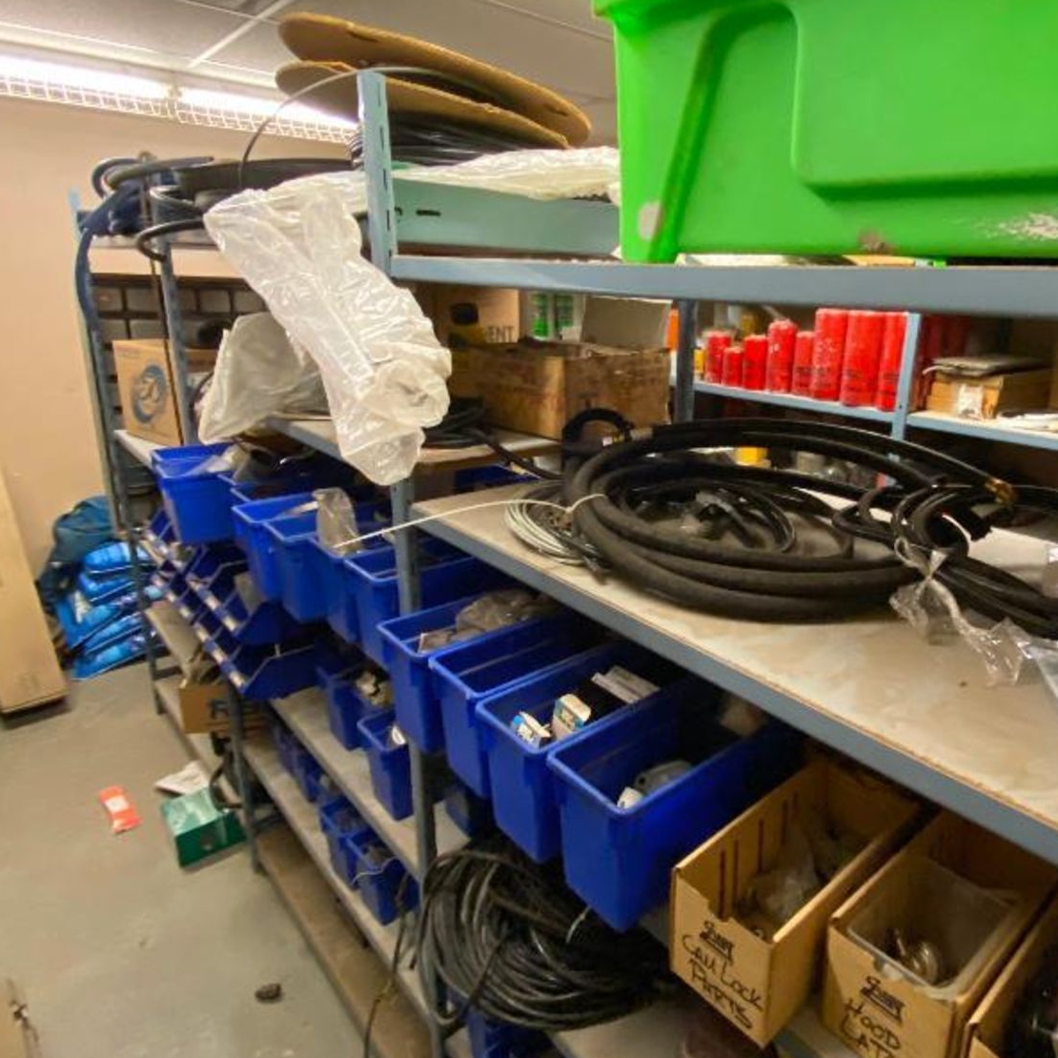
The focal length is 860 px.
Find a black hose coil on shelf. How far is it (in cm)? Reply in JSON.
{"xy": [843, 518], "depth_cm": 101.0}
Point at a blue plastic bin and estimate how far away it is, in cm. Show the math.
Pixel: (667, 814)
Endpoints: (566, 878), (773, 722)
Size in pixels = √((773 - 566)² + (878 - 722)²) = 259 px
True size ≈ 26.5 cm
Depth = focal length × true size / size in pixels = 860 × 26.5 / 259 = 88.0 cm
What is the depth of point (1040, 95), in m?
0.561
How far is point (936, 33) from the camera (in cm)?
59.8
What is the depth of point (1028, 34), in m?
0.562
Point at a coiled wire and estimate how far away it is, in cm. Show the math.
Pixel: (528, 944)
Endpoints: (424, 890), (647, 1001)
Size in pixels = √((647 - 424)² + (1001 - 890)²) = 249 px
True size ≈ 31.5 cm
Depth = focal length × true size / size in pixels = 860 × 31.5 / 249 = 108.8 cm
